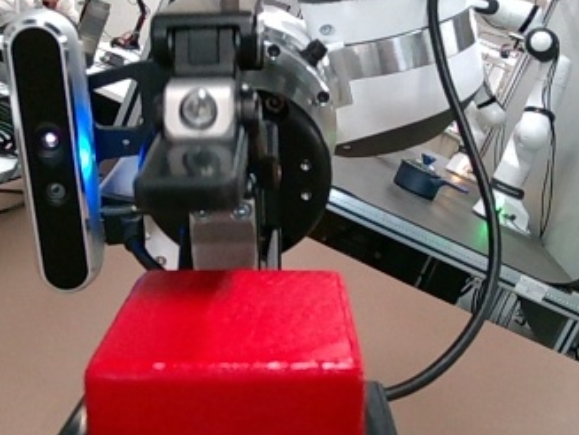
Operator: In terms of depth, which comes first from the camera: the block at (223,434) or the spot at (68,98)? Format: JSON
Robot: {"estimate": "block at (223,434)"}
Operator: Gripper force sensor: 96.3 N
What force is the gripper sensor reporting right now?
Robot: The gripper force sensor reads 96.3 N.
Operator: Where along the depth axis is the spot at (489,282), counting from the camera in centimeters? Format: JSON
Robot: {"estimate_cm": 43.9}
Operator: What depth does the camera see the spot at (231,297) at in centimeters? Format: JSON
Robot: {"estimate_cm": 14.0}
Operator: What's the distance from my viewpoint to the spot at (186,366) in centimeters? Format: JSON
Robot: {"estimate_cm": 11.6}
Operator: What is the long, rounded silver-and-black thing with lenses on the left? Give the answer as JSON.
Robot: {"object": "camera"}
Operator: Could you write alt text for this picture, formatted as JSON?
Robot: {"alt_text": "Close-up of a red block in front of a robot arm fitted with a camera, with another white robot arm and a pot on a table in the background."}
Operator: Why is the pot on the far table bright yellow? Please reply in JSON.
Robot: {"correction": "The pot on the far table isn't yellow; it is dark blue."}
